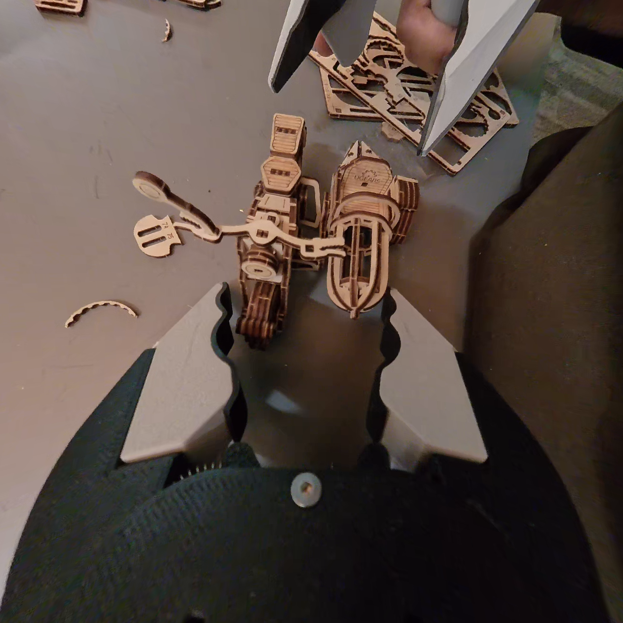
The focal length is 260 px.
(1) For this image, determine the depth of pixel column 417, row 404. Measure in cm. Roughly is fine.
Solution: 7cm from the camera.
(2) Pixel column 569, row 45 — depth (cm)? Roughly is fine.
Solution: Estimated at 24cm.
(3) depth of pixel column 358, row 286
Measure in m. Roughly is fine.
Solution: Somewhere near 0.12m.
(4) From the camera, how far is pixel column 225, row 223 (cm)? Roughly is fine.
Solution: Its depth is about 16cm.
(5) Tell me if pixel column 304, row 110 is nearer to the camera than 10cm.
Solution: nope
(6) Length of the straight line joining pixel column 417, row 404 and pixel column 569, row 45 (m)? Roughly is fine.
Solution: Straight line: 0.38m.
